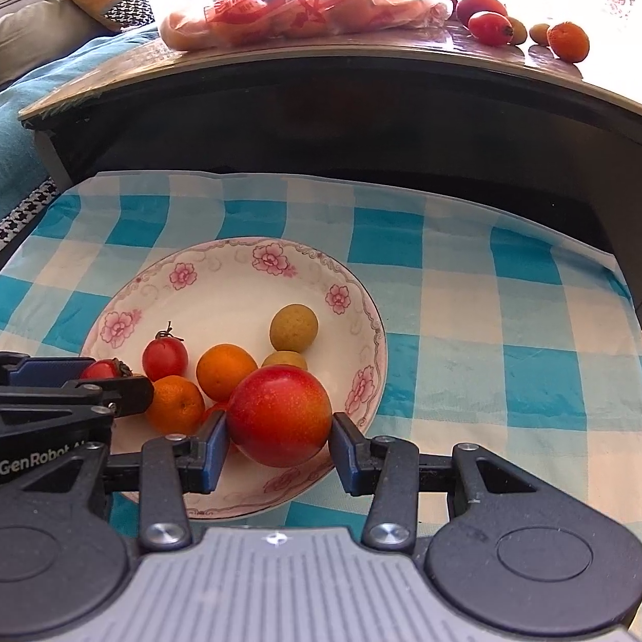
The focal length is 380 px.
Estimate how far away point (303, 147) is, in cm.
26.5
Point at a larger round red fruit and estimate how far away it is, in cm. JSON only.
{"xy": [279, 411], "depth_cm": 12.2}
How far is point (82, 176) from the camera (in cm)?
34.1
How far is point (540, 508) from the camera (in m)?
0.055
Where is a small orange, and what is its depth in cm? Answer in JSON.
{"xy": [225, 365], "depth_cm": 19.6}
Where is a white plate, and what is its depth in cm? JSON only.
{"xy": [222, 291], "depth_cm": 25.8}
